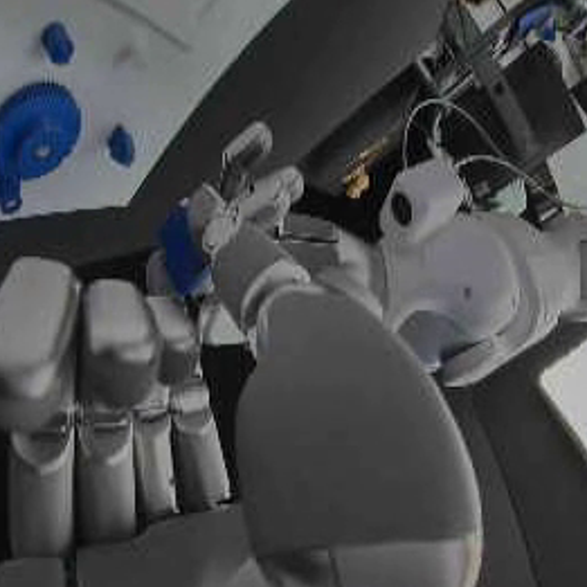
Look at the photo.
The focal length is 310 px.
Camera-to-spot at x=223, y=129 range? 13.0 inches
Distance of the spot at x=293, y=136 from camera < 40 inches? Answer yes or no. Yes
What's the distance from my viewpoint to the spot at x=113, y=149? 7.8 inches
I'd like to know which is nearer the camera: the spot at x=142, y=237 or the spot at x=149, y=140. The spot at x=149, y=140
What distance separates the spot at x=113, y=149 from the spot at x=149, y=140? 2.1 inches
I need the actual distance from the spot at x=293, y=136 to the spot at x=273, y=64, not the on-screen one. 8.4 inches
Work out how far the spot at x=273, y=64 is from the camera's viewpoint. 11.3 inches
